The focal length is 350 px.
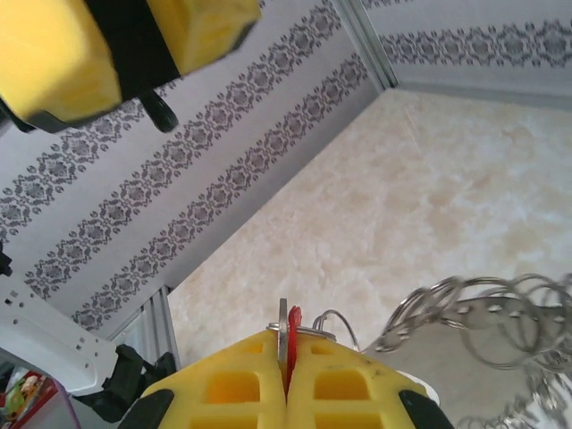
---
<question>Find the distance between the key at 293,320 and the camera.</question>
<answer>Around 0.086 m.</answer>
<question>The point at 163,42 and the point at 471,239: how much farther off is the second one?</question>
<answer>Around 0.310 m.</answer>
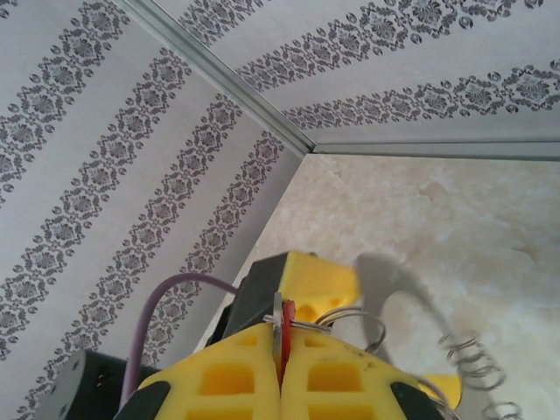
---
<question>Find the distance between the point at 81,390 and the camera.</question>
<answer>Around 0.183 m.</answer>
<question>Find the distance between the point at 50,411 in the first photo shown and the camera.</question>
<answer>Around 0.777 m.</answer>
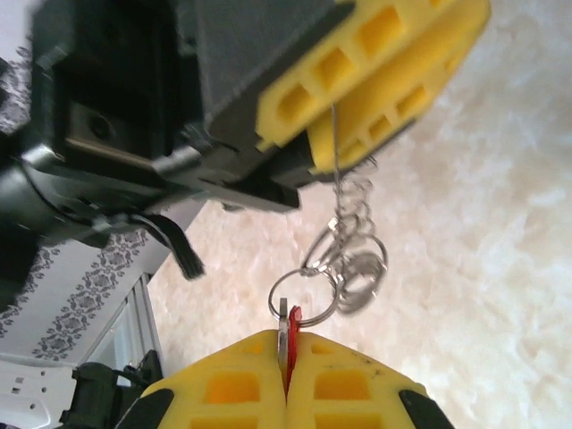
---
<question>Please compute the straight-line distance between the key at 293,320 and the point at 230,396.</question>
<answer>Around 0.022 m.</answer>
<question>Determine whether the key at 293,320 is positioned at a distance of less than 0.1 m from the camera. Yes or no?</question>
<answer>Yes.</answer>
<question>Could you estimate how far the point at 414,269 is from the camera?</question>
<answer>Around 0.344 m.</answer>
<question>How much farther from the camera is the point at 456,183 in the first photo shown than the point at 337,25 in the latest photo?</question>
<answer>0.454 m.</answer>
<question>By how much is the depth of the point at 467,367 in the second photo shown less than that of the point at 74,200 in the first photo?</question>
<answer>0.345 m.</answer>
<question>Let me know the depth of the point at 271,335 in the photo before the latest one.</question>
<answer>Around 0.083 m.</answer>
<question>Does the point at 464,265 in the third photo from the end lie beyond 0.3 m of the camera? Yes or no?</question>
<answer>Yes.</answer>
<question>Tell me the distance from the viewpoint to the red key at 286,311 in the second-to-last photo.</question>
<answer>Around 0.086 m.</answer>
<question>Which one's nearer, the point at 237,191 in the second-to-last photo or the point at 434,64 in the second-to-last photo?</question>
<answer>The point at 434,64 in the second-to-last photo.</answer>
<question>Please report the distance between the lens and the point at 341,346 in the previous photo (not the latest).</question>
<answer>Around 0.077 m.</answer>
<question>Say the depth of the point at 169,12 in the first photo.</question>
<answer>Around 0.103 m.</answer>
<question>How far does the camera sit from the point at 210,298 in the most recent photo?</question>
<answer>Around 0.560 m.</answer>
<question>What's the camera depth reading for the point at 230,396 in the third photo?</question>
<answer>Around 0.072 m.</answer>
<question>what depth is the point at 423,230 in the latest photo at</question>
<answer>Around 0.354 m.</answer>
